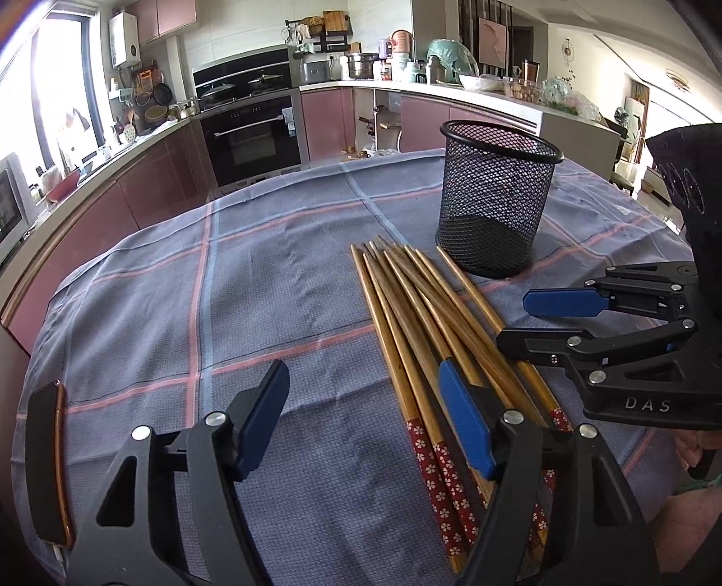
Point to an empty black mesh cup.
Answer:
[494,203]

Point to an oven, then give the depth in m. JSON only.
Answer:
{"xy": [251, 135], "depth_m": 1.865}

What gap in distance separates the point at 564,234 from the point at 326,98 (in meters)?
2.280

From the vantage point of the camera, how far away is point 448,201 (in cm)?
18.7

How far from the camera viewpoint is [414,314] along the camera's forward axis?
165mm

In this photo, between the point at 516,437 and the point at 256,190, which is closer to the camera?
the point at 516,437

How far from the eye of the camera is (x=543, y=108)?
0.614m

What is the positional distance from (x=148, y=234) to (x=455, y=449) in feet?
1.265

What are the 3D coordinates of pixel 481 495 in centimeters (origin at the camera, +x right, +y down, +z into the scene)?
(5.2, 9.0, 9.0)

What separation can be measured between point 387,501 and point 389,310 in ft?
0.354

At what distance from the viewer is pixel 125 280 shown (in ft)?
0.683

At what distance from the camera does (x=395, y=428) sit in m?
0.122

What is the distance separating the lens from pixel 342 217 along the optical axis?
255 millimetres

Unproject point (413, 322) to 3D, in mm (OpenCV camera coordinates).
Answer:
(29, 18, 160)

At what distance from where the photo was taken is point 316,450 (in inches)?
4.50

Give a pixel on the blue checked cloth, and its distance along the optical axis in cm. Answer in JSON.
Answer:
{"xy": [271, 271], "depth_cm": 20.7}

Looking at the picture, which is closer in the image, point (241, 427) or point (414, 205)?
point (241, 427)

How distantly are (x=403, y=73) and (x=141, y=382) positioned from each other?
1.670 meters

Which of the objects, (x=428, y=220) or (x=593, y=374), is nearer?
(x=593, y=374)

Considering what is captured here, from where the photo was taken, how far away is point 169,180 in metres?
1.199

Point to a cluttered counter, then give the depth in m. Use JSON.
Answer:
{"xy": [497, 90], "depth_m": 0.795}
